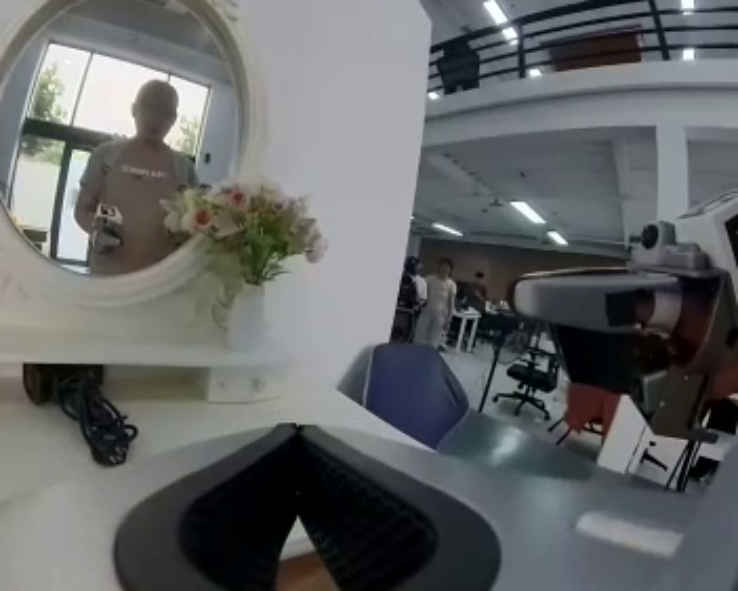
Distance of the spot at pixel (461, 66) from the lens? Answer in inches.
117.8 inches
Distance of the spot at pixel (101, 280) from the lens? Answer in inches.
15.9 inches
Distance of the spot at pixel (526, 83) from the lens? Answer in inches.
91.9 inches
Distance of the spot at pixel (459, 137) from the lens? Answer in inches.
112.5 inches
